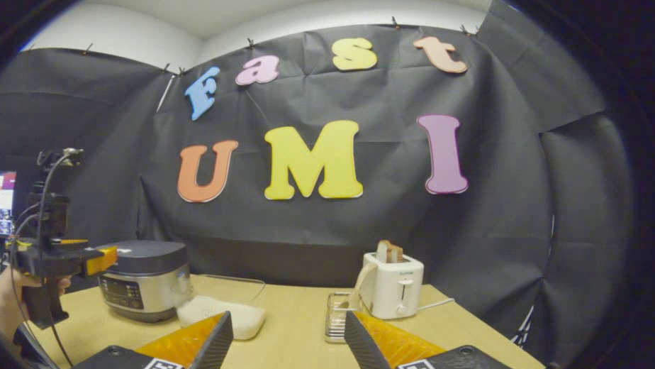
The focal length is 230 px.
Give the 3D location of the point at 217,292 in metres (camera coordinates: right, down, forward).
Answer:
(-0.355, 0.393, 0.629)

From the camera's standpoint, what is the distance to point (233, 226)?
82.3 cm

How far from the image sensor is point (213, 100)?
1028 millimetres

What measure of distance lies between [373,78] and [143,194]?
4.043 feet

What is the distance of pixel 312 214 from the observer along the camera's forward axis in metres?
0.777

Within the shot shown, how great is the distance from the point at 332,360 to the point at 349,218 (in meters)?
0.500

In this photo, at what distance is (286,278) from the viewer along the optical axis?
30.18 inches

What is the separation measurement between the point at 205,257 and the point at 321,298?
1.767ft

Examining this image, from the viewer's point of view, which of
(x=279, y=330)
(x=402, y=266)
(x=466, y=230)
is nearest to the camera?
(x=279, y=330)

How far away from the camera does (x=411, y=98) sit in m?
0.796

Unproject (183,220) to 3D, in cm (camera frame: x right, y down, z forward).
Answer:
(-61.6, 15.3, 86.3)

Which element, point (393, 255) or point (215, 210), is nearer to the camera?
point (393, 255)

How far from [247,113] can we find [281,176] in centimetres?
38.8

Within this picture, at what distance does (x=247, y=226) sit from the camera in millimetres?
813

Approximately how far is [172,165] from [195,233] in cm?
41.7

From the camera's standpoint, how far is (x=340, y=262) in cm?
73.9

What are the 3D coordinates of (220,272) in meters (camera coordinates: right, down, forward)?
(-0.433, 0.397, 0.812)

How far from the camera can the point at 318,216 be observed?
772 millimetres

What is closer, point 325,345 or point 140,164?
point 325,345

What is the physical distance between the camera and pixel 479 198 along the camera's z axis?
0.673 m

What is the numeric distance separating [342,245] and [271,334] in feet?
1.336

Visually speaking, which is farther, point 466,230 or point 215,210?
point 215,210

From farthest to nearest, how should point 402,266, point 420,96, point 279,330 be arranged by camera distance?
point 420,96 → point 402,266 → point 279,330
